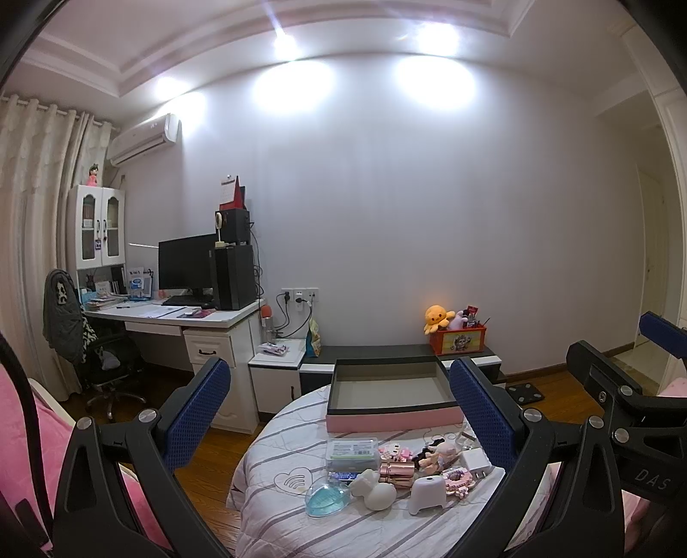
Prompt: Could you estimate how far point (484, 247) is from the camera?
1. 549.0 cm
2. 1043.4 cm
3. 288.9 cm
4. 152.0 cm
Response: 4

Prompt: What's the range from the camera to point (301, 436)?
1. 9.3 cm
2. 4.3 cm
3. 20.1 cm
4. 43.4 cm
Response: 4

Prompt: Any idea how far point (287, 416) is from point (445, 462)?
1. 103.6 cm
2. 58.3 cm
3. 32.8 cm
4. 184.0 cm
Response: 3

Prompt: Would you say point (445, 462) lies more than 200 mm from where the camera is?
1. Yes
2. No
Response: 1

